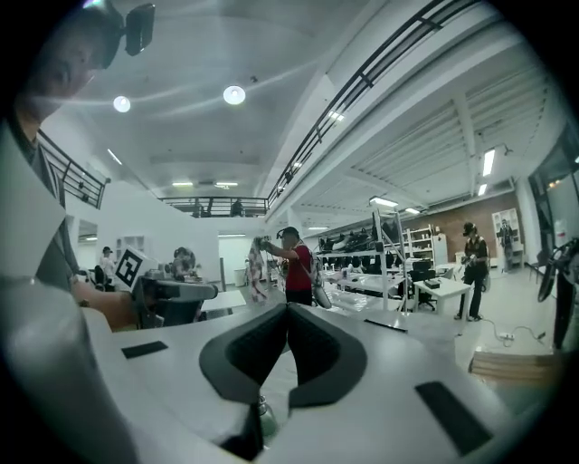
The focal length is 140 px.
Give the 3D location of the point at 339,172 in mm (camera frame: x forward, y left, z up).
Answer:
(1894, -757, 962)

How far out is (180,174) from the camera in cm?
524.2

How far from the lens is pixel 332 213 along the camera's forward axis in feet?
14.38

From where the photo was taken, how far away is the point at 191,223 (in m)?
3.23

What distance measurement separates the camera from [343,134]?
4.791 feet

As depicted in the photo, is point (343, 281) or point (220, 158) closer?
point (343, 281)

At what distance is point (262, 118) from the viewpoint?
11.146ft

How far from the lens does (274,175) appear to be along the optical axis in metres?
6.19

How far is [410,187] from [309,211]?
2.92 meters

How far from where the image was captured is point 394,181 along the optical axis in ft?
8.65

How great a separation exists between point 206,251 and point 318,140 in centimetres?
366.9

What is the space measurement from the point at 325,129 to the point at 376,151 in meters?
1.08

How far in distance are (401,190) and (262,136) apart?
186.59 inches

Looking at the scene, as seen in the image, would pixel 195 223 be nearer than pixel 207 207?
Yes

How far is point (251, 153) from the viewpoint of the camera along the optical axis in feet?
16.58

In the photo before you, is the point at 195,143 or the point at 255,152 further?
the point at 255,152

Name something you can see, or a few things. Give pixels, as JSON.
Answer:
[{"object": "cup", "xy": [261, 417]}]

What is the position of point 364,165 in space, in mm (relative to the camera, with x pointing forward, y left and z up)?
(2119, -1336, 1271)
